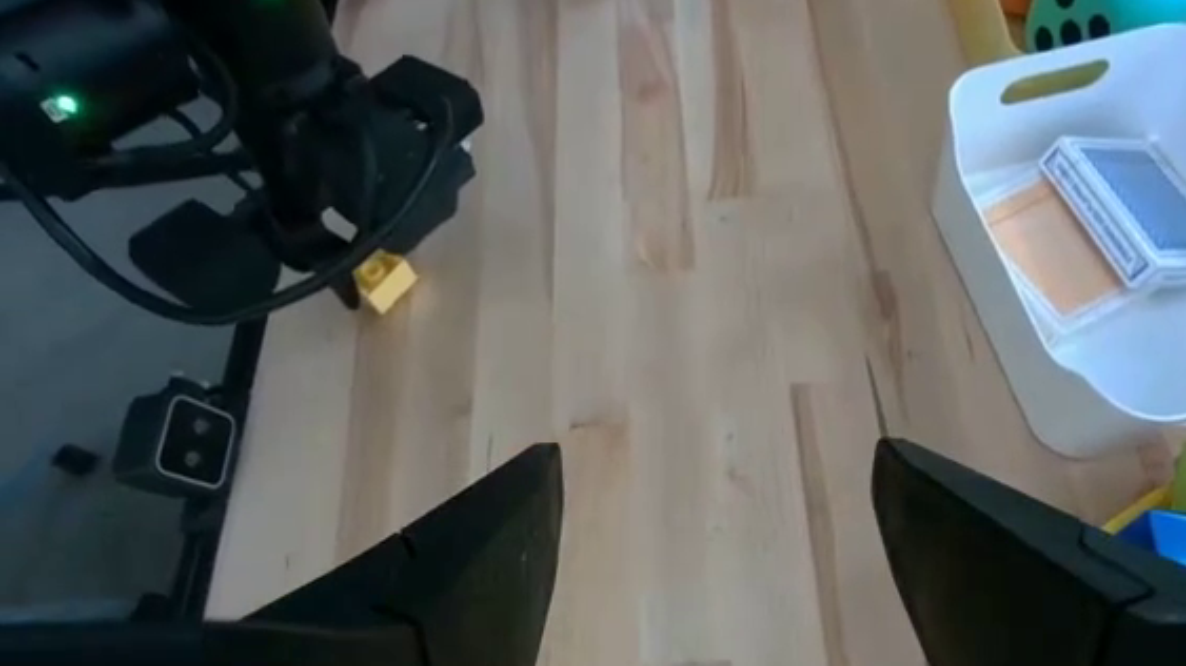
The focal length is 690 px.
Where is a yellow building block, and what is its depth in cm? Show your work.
Location: (384, 279)
Opposite edges: (363, 300), (403, 260)
Size in the image = √((403 - 363)² + (300 - 260)²) = 57 px
Actual size ≈ 3.3 cm
Distance from the camera = focal length × actual size / size in the image = 690 × 3.3 / 57 = 39.9 cm
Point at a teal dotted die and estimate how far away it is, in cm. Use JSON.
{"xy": [1077, 17], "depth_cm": 38.3}
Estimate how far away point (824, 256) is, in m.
0.405
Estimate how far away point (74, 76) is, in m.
0.229
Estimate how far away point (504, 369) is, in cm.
39.9
